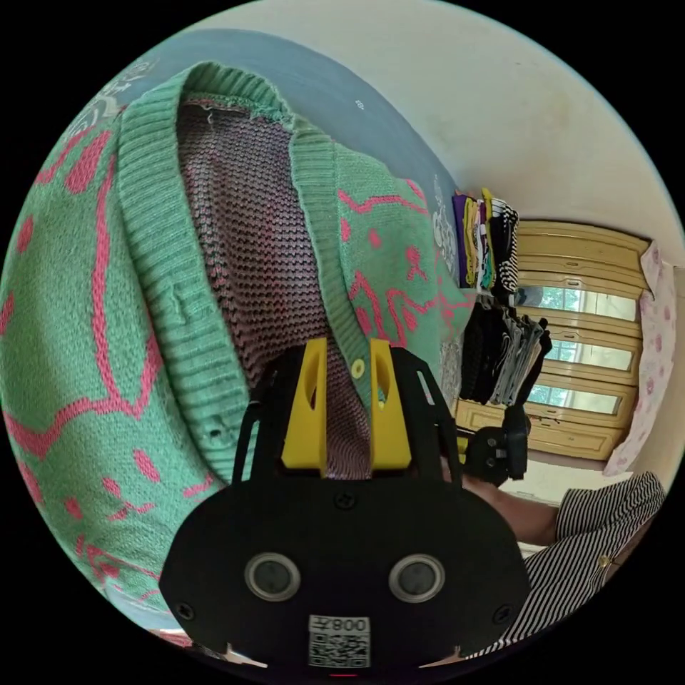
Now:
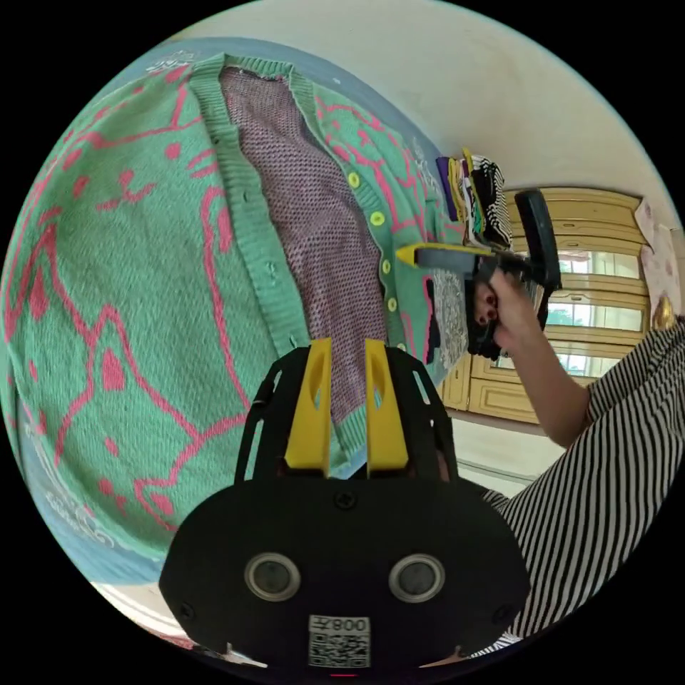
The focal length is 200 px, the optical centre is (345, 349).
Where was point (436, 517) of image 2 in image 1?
on the gripper
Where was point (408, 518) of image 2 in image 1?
on the gripper
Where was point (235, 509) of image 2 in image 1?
on the gripper
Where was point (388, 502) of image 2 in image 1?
on the gripper
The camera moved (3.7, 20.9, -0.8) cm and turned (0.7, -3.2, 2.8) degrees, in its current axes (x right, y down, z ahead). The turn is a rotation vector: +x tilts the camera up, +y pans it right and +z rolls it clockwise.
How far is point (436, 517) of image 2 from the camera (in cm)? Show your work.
In image 1: it moves with the camera, so can't triangulate
Estimated depth: about 4.1 cm
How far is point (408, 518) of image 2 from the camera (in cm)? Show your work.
In image 1: it moves with the camera, so can't triangulate
Estimated depth: about 4.1 cm
